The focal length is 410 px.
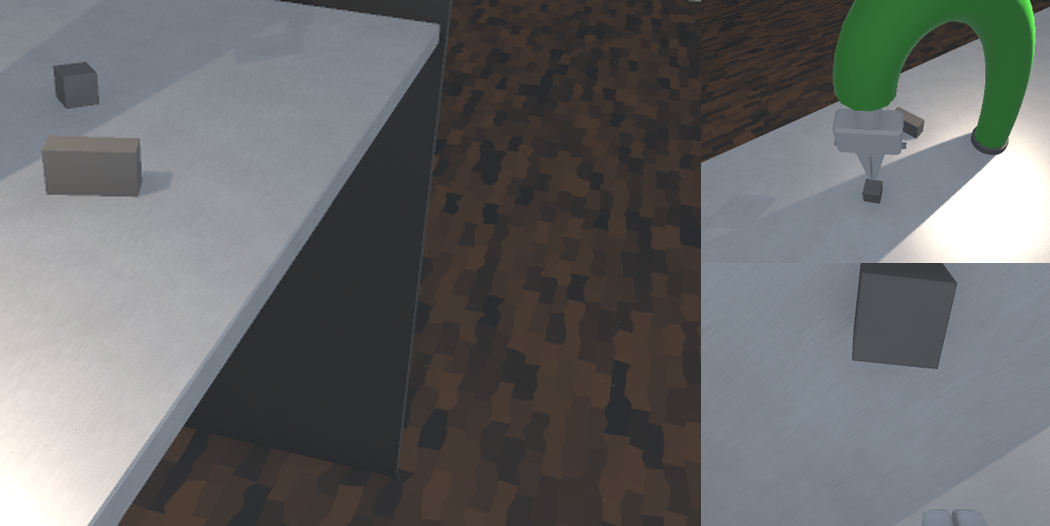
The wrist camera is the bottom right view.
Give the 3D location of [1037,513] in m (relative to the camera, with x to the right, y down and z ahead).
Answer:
(0.108, 0.079, 0.276)

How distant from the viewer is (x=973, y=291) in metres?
0.20

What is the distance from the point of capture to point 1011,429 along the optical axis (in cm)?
24.0

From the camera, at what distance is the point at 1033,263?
7.57 inches

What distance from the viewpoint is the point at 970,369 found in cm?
22.0

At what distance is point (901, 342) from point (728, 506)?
174 mm

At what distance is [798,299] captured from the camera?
0.20m

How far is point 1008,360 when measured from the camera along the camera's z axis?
0.714 ft

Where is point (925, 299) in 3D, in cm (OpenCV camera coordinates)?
(2.0, -3.7, 16.1)

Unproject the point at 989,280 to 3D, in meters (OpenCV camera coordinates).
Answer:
(0.054, -0.054, 0.196)

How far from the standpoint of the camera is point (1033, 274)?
0.20 m

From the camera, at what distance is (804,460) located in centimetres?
24.8

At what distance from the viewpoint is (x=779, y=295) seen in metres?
0.20
